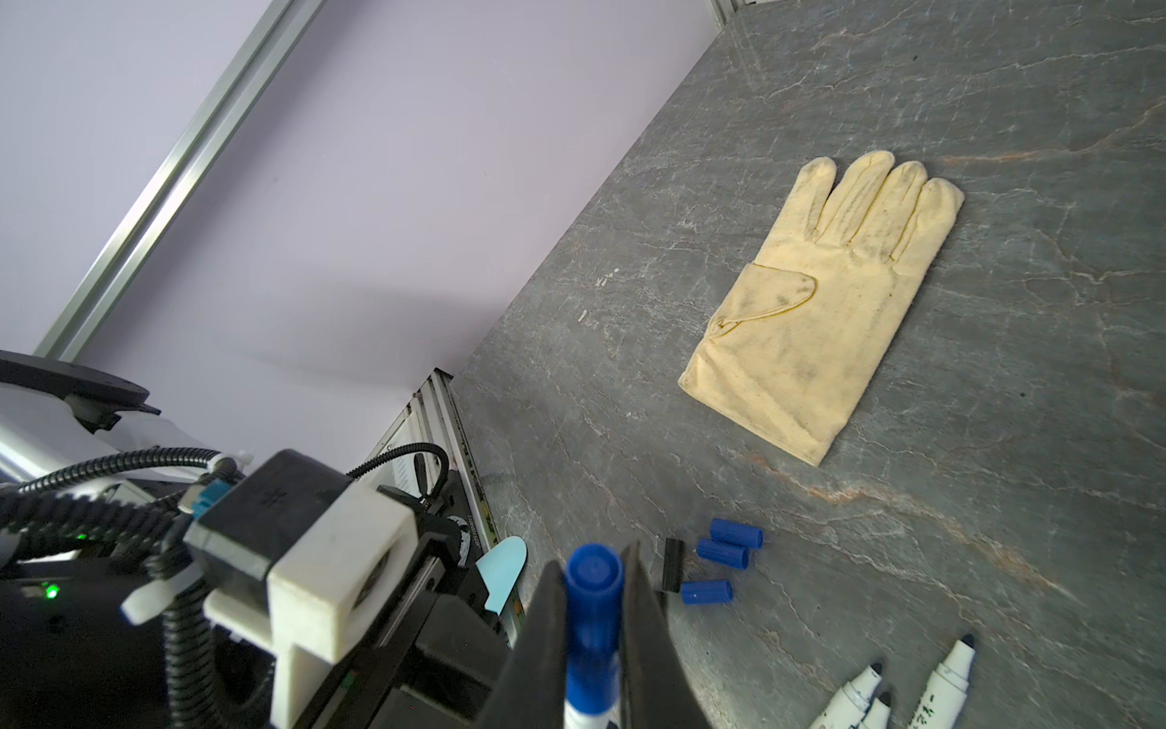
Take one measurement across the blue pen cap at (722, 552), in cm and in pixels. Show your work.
Real span ~ 3.5 cm
Edge pixels: (697, 547), (749, 559)
Span in pixels = sqrt((749 - 697)**2 + (559 - 547)**2) = 53 px
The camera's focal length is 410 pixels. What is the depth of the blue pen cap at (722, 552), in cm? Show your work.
Distance from the camera = focal length * real span / span in pixels = 410 * 3.5 / 53 = 27.1 cm
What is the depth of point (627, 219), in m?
0.555
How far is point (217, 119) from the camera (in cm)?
43.1
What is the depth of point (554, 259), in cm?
62.5
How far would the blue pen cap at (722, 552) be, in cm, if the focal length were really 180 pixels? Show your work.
Distance from the camera = focal length * real span / span in pixels = 180 * 3.5 / 53 = 11.9 cm
